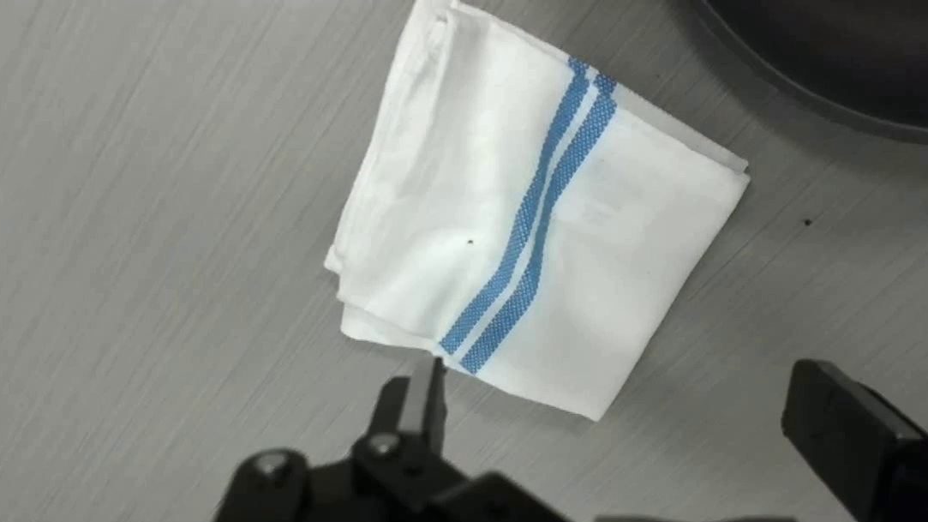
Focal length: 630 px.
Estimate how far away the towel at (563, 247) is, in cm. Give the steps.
True size: about 16.0 cm
Edges: (368, 150), (672, 302)
Size in the image = sqrt((672 - 368)^2 + (302 - 150)^2) = 340 px
Depth = focal length * true size / size in the image = 630 * 16.0 / 340 = 29.6 cm
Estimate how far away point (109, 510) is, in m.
0.377
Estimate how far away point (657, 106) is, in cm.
27.5
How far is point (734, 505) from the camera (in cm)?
38.8
